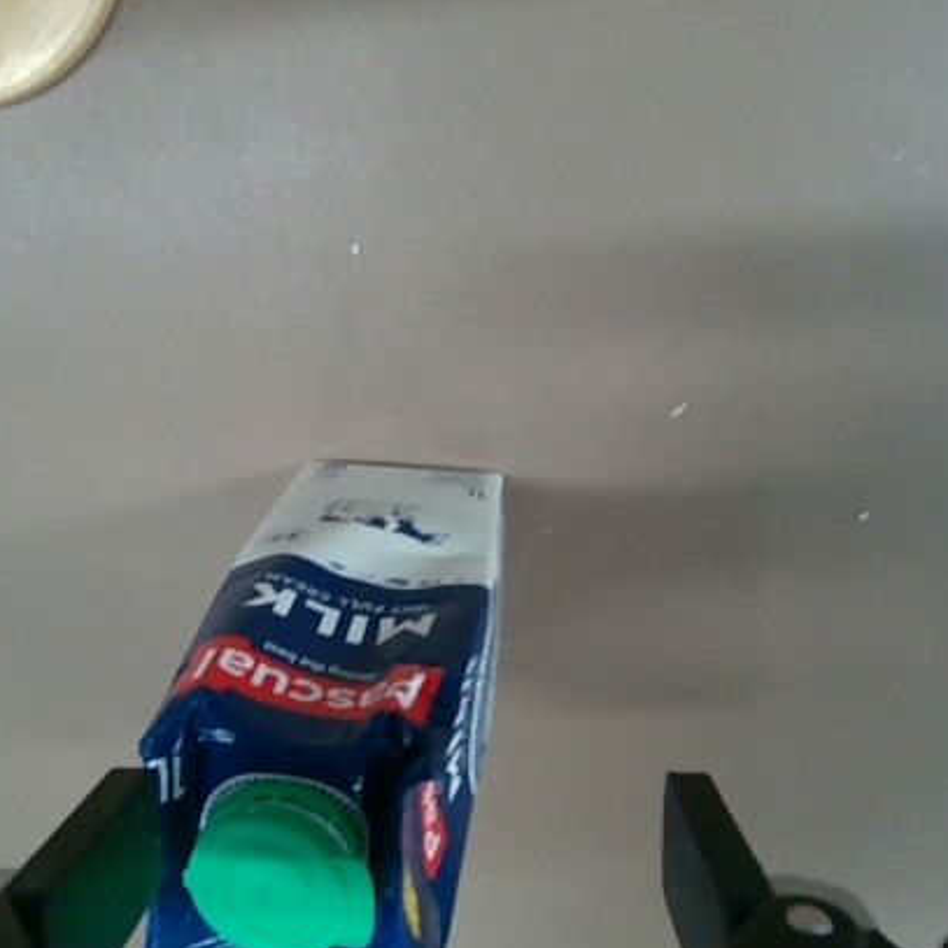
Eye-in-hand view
Side of the green cap at pixel x=276, y=874 with respect to the end effector: left or right?
A) right
B) left
B)
vertical offset of the green cap at pixel x=276, y=874 from the tool axis in the gripper's frame?
Down by 0.005 metres.
